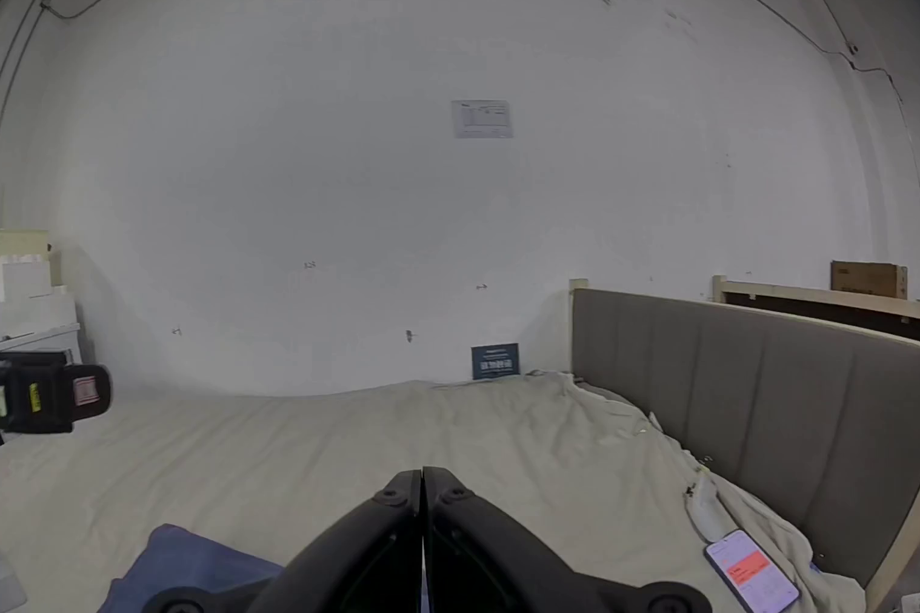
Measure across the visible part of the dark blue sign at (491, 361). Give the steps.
True span: about 17.4 cm
Edge pixels: (472, 363), (518, 359)
Span in the image = sqrt((518 - 472)^2 + (363 - 359)^2) = 46 px
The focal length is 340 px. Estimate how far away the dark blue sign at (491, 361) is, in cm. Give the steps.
Depth = focal length * true span / span in the image = 340 * 17.4 / 46 = 128.6 cm
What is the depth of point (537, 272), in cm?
121.8
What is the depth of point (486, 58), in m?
1.090
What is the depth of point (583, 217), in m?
1.197
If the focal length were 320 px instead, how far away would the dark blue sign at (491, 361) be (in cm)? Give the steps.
Depth = focal length * true span / span in the image = 320 * 17.4 / 46 = 121.0 cm
